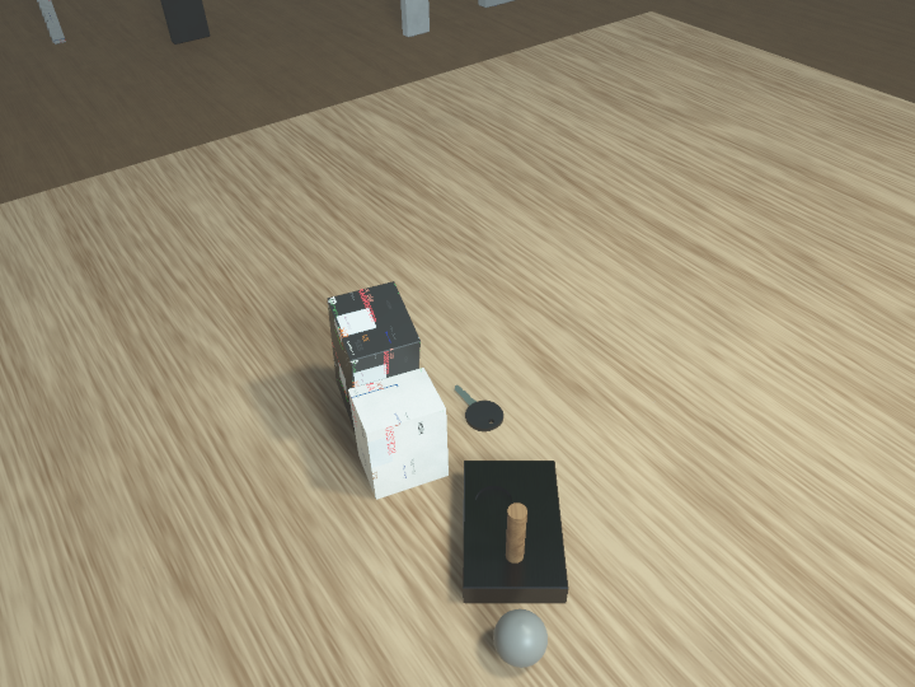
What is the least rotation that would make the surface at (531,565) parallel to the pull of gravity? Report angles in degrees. 90
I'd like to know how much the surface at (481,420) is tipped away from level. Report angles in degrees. 1
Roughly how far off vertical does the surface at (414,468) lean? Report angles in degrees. 0
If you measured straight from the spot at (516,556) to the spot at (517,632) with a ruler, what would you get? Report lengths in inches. 1.8
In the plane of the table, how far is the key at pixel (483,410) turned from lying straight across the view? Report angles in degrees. 35
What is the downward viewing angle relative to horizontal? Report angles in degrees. 42
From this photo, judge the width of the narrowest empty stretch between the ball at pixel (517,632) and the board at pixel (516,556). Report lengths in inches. 0.5
